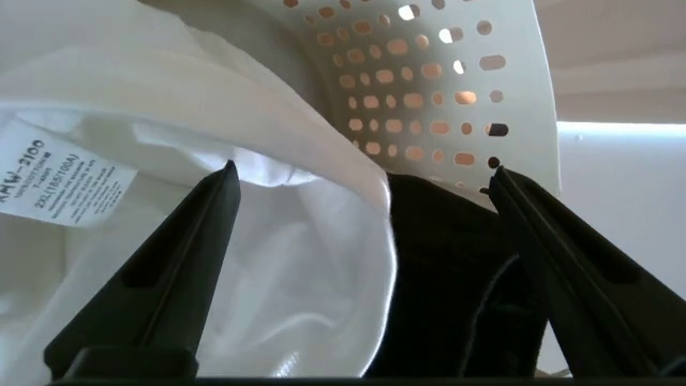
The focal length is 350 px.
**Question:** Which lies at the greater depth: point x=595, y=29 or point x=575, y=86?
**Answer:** point x=575, y=86

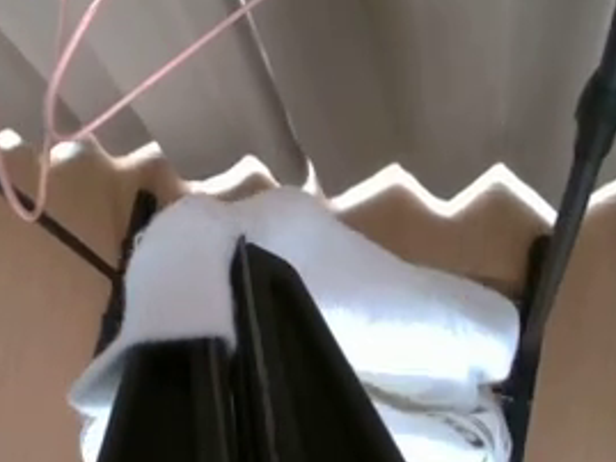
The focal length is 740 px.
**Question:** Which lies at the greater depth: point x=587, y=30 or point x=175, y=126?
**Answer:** point x=175, y=126

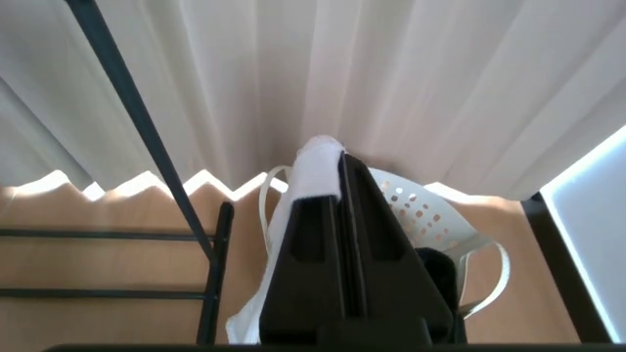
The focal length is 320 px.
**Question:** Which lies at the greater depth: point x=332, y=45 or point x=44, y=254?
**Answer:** point x=44, y=254

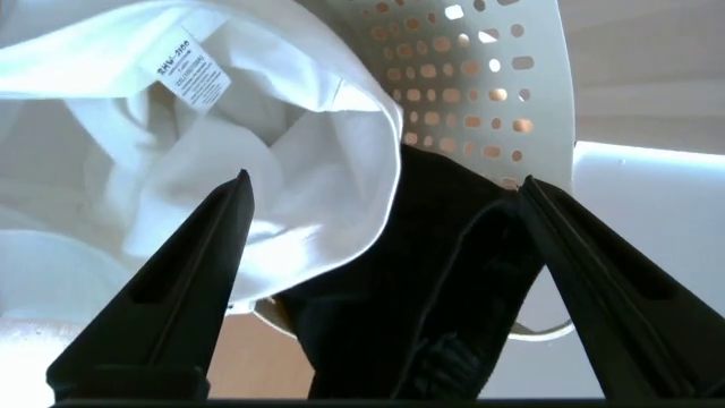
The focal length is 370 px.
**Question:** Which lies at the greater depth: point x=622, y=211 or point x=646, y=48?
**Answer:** point x=622, y=211

